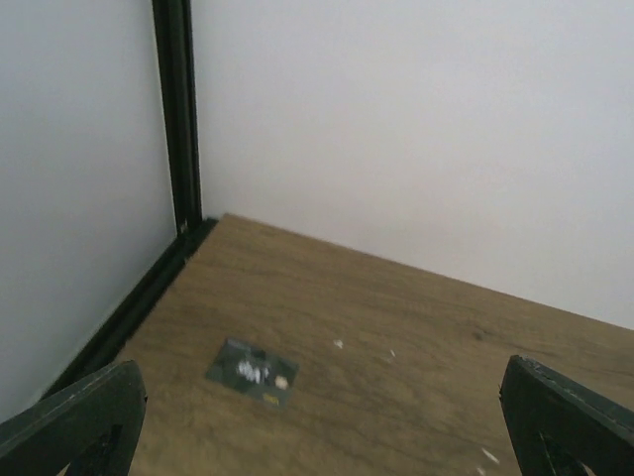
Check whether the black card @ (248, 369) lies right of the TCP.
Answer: No.
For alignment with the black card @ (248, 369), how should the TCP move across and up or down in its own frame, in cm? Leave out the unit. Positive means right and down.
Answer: [-7.6, 21.7]
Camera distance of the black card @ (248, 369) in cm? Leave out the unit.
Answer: 40.1
